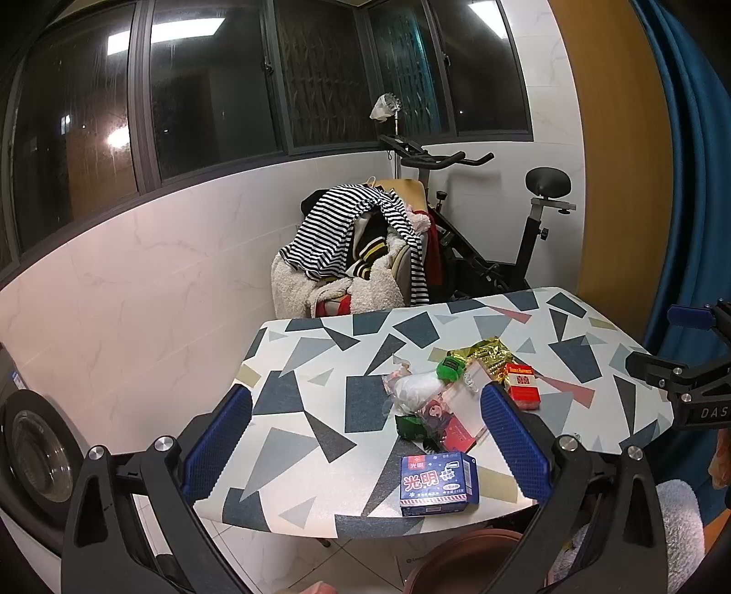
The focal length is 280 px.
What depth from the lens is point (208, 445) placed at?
0.239ft

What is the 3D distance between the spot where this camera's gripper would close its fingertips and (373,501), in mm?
303

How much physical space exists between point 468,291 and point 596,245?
772 millimetres

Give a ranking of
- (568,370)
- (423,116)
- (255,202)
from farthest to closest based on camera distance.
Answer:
(423,116) > (255,202) > (568,370)

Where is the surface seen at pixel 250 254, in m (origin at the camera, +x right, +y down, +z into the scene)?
(-0.499, -0.218, 1.155)

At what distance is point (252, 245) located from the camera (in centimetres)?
115.0

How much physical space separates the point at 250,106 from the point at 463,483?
1.65 m

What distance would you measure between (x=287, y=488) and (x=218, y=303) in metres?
0.94

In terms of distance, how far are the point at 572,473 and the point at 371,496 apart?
0.36 m

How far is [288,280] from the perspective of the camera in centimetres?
110.5

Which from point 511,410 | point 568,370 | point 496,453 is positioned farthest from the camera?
point 568,370

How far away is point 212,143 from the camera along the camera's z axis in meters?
1.02

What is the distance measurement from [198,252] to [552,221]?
1.62 meters

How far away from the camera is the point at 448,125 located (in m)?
1.40

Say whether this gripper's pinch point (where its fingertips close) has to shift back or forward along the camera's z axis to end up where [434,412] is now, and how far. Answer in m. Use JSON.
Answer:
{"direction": "forward", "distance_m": 0.245}

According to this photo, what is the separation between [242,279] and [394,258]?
0.68 meters

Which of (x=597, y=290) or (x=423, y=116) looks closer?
(x=597, y=290)

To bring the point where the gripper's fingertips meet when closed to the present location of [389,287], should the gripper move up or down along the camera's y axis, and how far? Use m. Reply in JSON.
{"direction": "up", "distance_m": 0.088}

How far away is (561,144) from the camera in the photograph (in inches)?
35.87

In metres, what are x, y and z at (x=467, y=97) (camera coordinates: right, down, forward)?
(0.595, -1.189, 1.215)

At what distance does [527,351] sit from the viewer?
53.1 cm

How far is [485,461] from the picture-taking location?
13.36 inches

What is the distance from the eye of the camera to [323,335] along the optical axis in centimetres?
72.8

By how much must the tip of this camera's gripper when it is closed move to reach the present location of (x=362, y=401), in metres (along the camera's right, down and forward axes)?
(-0.002, 0.147, 0.369)

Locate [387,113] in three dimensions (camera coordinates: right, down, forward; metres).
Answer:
(0.151, -1.214, 1.492)

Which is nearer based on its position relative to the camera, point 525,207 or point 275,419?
point 275,419

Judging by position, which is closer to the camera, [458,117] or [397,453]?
[397,453]
